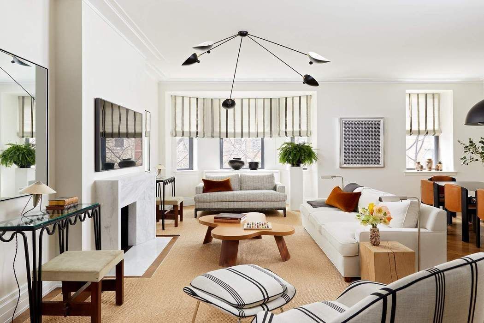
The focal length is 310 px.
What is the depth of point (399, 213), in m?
3.207
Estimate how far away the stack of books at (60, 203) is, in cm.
245.1
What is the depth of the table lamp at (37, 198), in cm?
235.2
